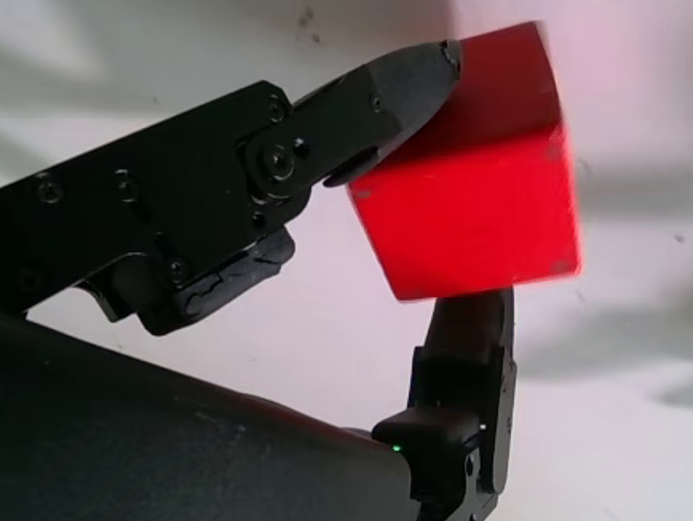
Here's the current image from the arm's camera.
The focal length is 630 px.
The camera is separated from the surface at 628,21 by 164 mm.
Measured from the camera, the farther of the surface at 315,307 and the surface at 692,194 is the surface at 315,307.
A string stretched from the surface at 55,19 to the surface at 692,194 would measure 222 mm.
